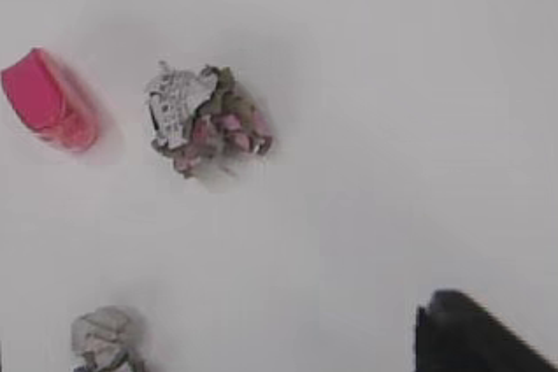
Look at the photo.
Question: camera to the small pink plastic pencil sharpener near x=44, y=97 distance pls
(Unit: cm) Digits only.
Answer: 30.5

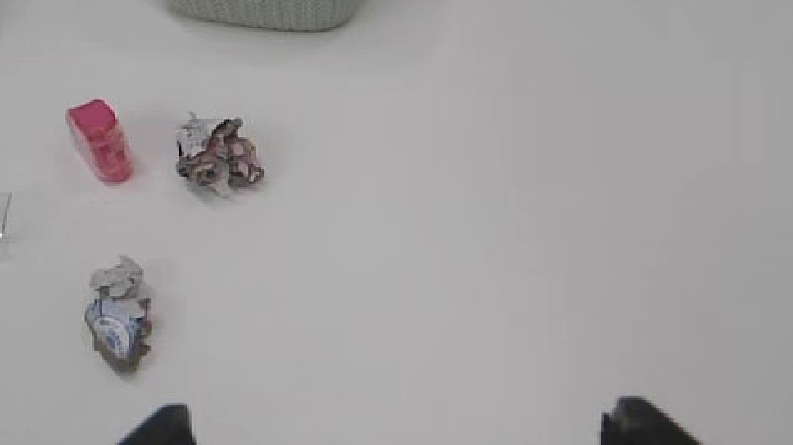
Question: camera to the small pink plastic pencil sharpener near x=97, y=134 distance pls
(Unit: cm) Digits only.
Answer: 40.5

